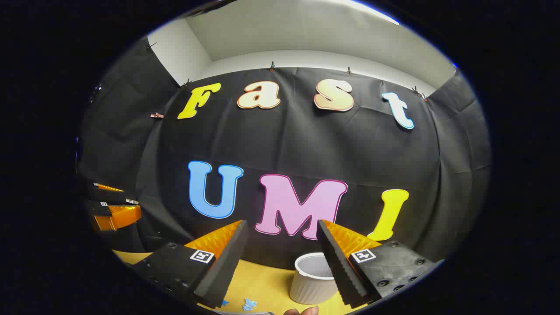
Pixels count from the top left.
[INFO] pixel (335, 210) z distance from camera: 463 mm
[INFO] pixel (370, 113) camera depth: 493 mm
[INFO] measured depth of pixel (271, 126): 546 mm
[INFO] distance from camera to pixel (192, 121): 594 mm
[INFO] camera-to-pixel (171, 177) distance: 561 mm
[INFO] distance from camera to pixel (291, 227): 476 mm
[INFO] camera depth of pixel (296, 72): 581 mm
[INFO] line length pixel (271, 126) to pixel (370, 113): 442 mm
